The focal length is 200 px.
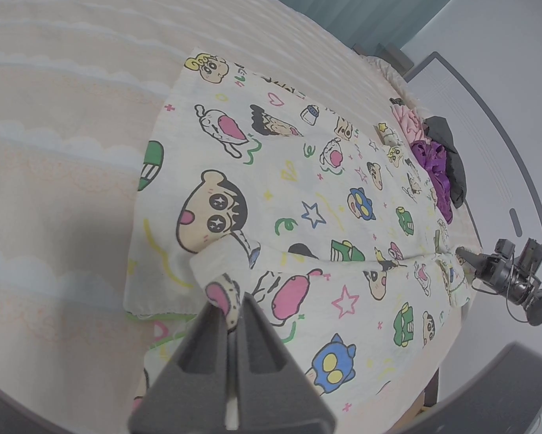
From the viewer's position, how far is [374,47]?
51.61 inches

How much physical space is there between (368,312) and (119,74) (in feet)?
0.931

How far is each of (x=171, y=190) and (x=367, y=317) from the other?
0.573ft

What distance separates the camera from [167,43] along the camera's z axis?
0.507ft

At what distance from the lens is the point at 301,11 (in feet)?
3.080

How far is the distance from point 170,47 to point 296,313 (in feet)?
0.875

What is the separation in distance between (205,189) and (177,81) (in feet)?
0.365

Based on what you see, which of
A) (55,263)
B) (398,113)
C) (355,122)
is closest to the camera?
(55,263)

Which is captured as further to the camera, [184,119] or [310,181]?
[310,181]

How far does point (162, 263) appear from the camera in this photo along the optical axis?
92mm

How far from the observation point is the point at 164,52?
147mm

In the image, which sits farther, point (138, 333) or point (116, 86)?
point (116, 86)

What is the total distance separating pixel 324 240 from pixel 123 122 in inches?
6.88

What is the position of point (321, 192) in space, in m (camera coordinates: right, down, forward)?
(0.047, -0.022, 0.192)

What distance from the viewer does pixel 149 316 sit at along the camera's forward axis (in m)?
0.080

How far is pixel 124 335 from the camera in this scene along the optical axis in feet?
0.238

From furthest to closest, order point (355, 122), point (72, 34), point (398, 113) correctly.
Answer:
point (398, 113)
point (355, 122)
point (72, 34)

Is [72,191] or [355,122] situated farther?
[355,122]

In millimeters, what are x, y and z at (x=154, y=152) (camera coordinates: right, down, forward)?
(-72, -40, 111)

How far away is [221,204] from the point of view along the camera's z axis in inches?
4.73

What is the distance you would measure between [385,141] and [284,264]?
1.277ft

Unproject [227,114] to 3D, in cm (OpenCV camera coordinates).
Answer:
(-3.5, -8.7, 15.7)

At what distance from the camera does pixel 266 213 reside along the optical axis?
14.1 cm
